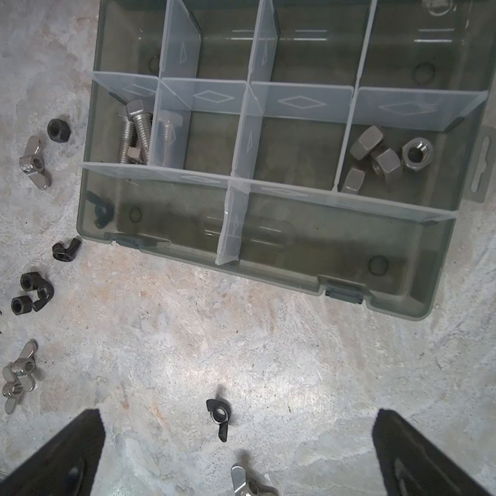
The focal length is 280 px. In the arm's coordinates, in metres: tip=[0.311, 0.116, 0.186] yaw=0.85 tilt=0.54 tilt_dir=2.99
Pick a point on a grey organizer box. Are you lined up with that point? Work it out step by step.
Grey organizer box: pixel (240, 59)
Where the gripper would land: (289, 320)
Offset right in the image ≈ -0.043 m
Offset up in the image ≈ 0.225 m
Image right, in the arm's axes = (cos(yaw), sin(yaw)) = (cos(0.85), sin(0.85)) = (0.660, 0.751)
Image up, in the arm's axes = (-sin(yaw), cos(yaw)) = (-0.751, 0.660)
Move = offset right * image right + offset up * image up = -0.043 * (0.660, 0.751) + 0.225 * (-0.751, 0.660) = (-0.197, 0.116) m
Goal = tip + move = (0.311, 0.116) + (-0.197, 0.116) = (0.114, 0.232) m
Distance to move = sqrt((-0.197)^2 + 0.116^2) = 0.229 m
Lined up (within 0.02 m)? 0.229 >= 0.02, so no
